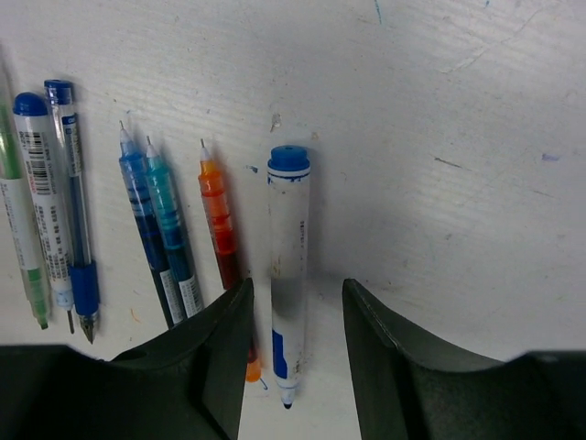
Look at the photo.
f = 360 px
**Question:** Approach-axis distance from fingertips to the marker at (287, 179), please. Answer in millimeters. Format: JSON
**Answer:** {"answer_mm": 8}

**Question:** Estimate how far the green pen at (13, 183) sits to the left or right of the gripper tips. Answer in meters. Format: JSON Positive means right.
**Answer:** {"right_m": -0.123}

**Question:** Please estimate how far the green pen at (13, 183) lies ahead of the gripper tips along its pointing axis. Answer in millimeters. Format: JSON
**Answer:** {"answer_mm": 30}

